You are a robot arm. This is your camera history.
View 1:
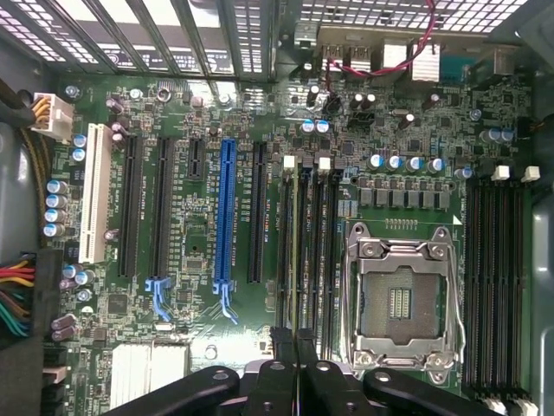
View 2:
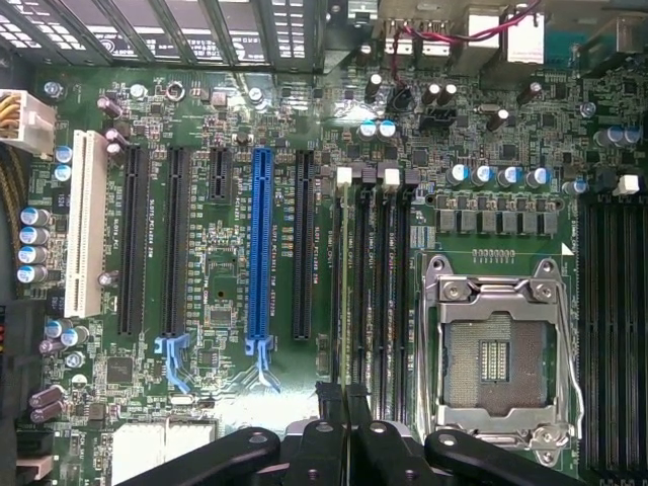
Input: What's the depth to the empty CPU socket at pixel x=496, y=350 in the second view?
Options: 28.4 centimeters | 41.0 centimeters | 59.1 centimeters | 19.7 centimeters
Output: 19.7 centimeters
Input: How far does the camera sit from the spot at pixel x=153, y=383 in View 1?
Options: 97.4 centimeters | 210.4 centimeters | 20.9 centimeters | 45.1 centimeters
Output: 20.9 centimeters
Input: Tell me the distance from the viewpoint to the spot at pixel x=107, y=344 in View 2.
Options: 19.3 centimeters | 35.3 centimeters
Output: 19.3 centimeters
